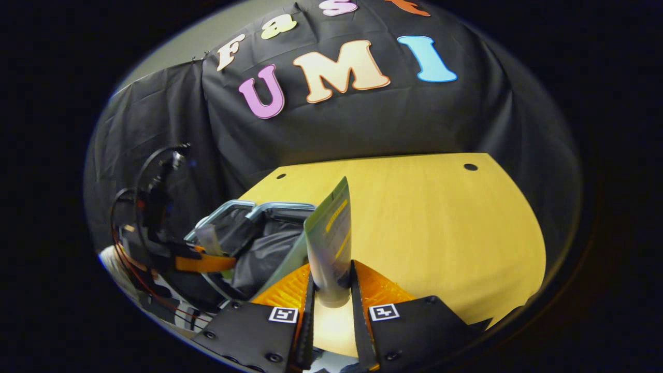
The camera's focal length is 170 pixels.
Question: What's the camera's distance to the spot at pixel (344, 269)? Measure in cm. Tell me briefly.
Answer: 10.8 centimetres or so.

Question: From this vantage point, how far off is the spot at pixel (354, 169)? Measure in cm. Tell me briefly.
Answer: Depth: 67.4 centimetres.

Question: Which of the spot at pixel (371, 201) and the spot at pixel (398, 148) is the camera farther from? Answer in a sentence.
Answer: The spot at pixel (398, 148) is farther.

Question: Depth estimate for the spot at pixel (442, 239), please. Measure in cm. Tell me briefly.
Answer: Maybe 28.8 centimetres.

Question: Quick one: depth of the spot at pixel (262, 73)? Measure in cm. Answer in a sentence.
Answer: The depth is 58.3 centimetres.

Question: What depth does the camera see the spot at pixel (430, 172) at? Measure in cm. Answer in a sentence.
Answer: I'd estimate 51.6 centimetres.

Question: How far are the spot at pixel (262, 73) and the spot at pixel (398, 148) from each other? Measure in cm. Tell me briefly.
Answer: Straight line: 78.7 centimetres.

